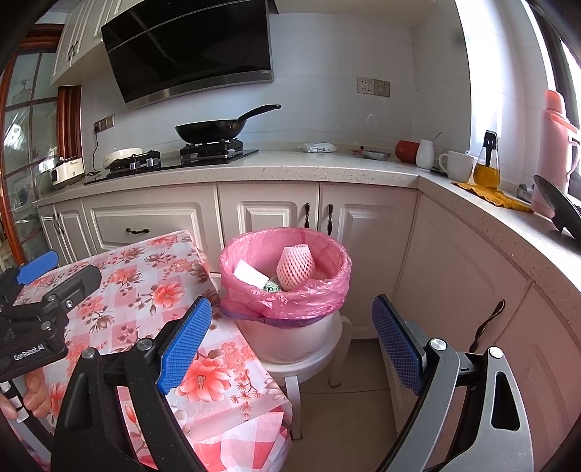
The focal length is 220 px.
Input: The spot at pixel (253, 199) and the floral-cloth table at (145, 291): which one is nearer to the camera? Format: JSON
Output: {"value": "floral-cloth table at (145, 291)"}
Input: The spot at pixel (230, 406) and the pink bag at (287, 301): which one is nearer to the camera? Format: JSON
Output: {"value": "spot at pixel (230, 406)"}
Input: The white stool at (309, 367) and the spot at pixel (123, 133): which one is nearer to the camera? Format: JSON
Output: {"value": "white stool at (309, 367)"}
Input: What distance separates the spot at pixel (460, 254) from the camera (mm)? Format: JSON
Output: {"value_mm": 369}
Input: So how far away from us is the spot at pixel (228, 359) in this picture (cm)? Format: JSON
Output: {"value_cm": 28.3}
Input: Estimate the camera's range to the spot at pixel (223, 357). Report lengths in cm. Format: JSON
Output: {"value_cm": 28.5}
